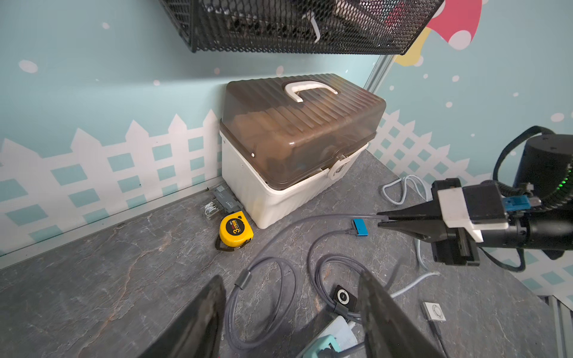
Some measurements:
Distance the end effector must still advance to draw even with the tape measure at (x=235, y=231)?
That'd be 222 mm.
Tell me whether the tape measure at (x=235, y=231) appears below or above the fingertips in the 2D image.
In the 2D image, the tape measure at (x=235, y=231) is above the fingertips.
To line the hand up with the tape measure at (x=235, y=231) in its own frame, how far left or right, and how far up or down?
Move the gripper 99 mm to the left and 169 mm down.
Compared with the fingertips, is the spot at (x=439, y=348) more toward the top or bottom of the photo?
The spot at (x=439, y=348) is closer to the bottom edge than the fingertips.
